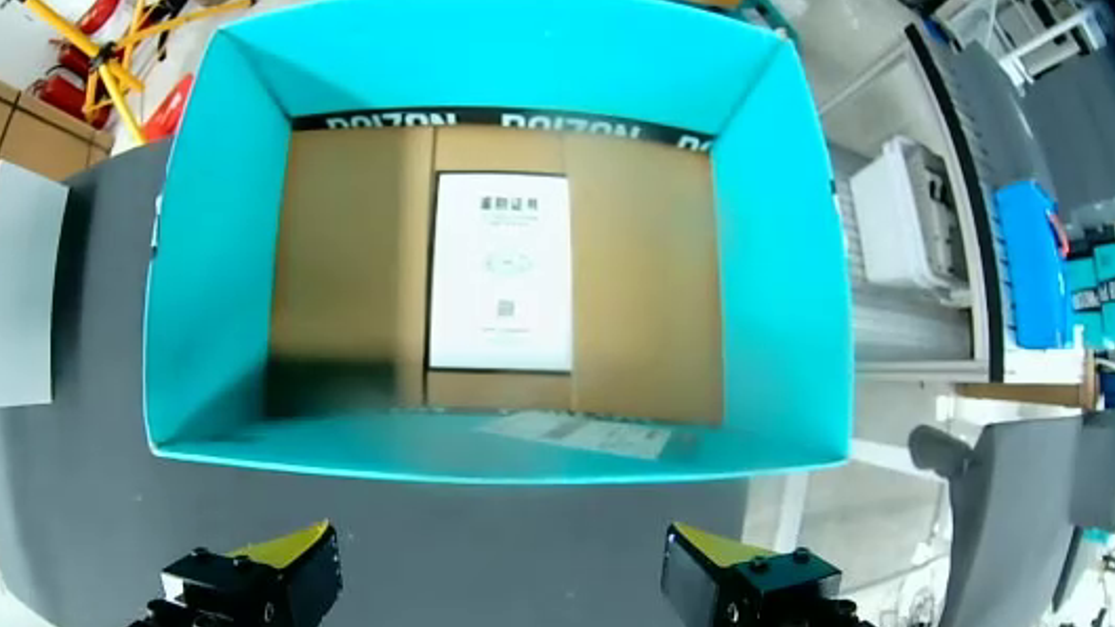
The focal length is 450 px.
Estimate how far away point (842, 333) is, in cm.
20.3
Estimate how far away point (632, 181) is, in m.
0.344
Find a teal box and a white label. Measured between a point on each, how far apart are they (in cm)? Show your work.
Teal box: at (295, 66), depth ≈ 24.8 cm
White label: at (499, 314), depth ≈ 34.6 cm
Difference in the image plane ≈ 24.3 cm
Depth difference = 34.6 - 24.8 = 9.8 cm
Straight-line distance = sqrt(difference in the image plane^2 + depth difference^2) = sqrt(24.3^2 + 9.8^2) = 26.2 cm
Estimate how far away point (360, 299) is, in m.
0.343
